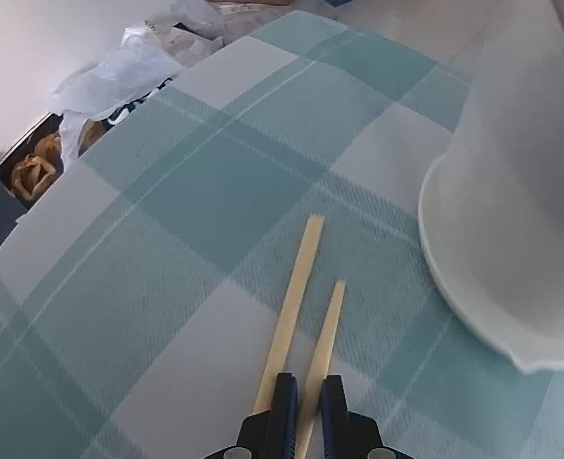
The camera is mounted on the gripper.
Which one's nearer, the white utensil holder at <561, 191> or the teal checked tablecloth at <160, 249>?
the white utensil holder
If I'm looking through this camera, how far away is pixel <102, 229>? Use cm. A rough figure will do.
15 cm
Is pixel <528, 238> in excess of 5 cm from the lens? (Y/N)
Y
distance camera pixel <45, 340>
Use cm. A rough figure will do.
13 cm
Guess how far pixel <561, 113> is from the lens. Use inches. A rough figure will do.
2 in
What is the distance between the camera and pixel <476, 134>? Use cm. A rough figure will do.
9 cm
